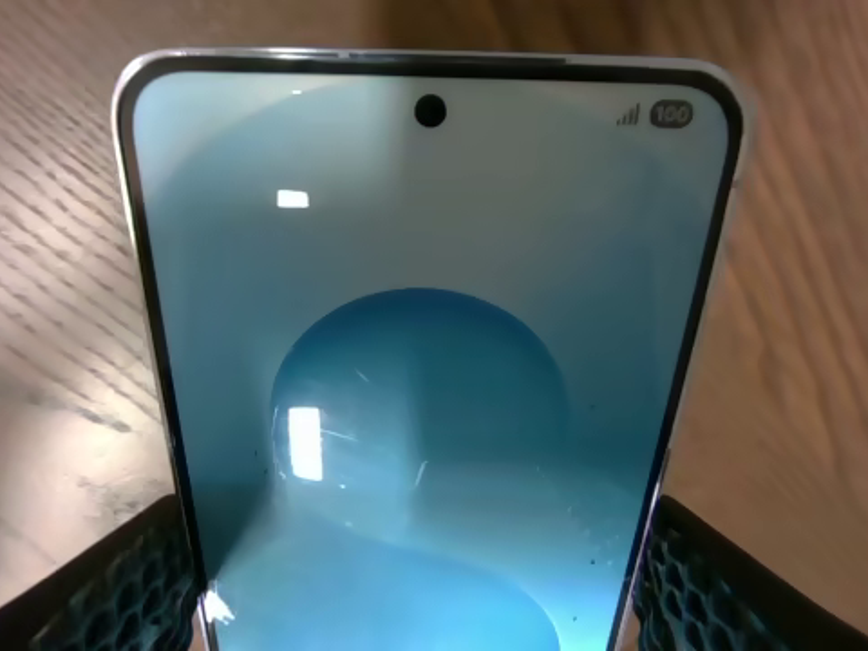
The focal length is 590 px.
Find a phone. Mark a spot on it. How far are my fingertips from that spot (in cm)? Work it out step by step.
Where the fingertips would meet: pixel (402, 534), depth ≈ 9.5 cm
Phone: pixel (429, 219), depth ≈ 7.0 cm
Forward = object depth − fingertip depth = 7.0 − 9.5 = -2.5 cm
Right of the fingertips ≈ 0.4 cm
Down from the fingertips ≈ -4.6 cm
Straight-line distance = √(forward² + right² + down²) = √((-2.5)² + 0.4² + (-4.6)²) = 5.3 cm
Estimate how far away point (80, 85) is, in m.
0.165
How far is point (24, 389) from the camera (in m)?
0.201
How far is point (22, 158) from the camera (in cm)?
17.1
